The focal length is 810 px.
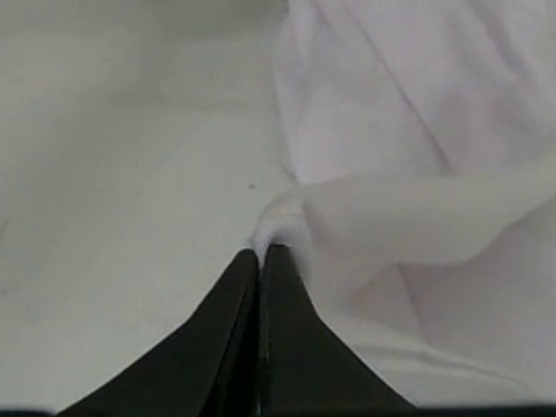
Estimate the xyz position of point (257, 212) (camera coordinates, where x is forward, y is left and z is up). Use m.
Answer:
(0.440, 0.011, -0.002)

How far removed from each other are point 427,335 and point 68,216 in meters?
0.24

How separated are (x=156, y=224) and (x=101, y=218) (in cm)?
4.1

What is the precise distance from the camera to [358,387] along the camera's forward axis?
0.09 metres

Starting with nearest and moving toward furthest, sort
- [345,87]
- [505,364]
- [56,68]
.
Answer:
[505,364] → [345,87] → [56,68]

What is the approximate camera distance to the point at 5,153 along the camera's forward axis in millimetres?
533

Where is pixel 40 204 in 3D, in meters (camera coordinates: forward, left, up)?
(0.511, 0.150, 0.003)

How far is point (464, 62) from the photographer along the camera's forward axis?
1.292 feet

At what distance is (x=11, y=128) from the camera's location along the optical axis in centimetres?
53.4

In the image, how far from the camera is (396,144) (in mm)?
403

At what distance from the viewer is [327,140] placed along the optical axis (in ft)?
1.37

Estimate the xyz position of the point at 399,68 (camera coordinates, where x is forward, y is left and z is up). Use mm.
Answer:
(404, -61, 71)

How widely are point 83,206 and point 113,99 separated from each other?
0.07 meters

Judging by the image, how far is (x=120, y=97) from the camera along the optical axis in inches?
19.54

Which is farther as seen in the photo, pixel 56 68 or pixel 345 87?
pixel 56 68

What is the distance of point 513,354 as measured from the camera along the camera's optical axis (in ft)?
1.21

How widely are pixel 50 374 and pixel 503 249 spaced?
10.84 inches

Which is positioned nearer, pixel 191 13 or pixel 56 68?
pixel 191 13

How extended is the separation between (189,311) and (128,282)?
0.05 meters

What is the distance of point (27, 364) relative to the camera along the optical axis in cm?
49.4

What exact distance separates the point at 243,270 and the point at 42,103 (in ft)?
1.40

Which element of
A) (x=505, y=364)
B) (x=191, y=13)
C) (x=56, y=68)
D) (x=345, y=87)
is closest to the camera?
(x=505, y=364)
